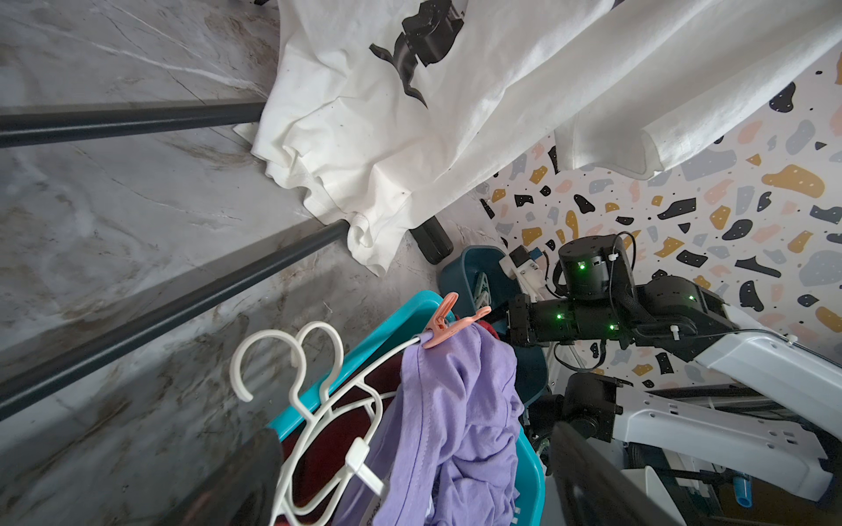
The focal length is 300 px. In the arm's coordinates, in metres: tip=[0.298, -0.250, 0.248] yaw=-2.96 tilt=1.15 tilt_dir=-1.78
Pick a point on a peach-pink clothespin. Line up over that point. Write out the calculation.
Peach-pink clothespin: pixel (442, 331)
Going straight down, the gripper lands at: (239, 454)
Error right in the image ~ 0.114 m
Error up in the image ~ 0.090 m
Image right, in the arm's axes = (cos(yaw), sin(yaw)) = (cos(-2.96), sin(-2.96)) = (-0.984, -0.181)
Image up, in the arm's axes = (-sin(yaw), cos(yaw)) = (0.181, -0.984)
Move = error right * image right + error up * image up = 0.114 * (-0.984, -0.181) + 0.090 * (0.181, -0.984) = (-0.096, -0.109) m
Goal = tip + move = (0.298, -0.250) + (-0.096, -0.109) = (0.202, -0.359) m
Distance to move = sqrt((-0.096)**2 + (-0.109)**2) = 0.145 m
Lined up to begin with (within 0.02 m)? 0.145 >= 0.02, so no
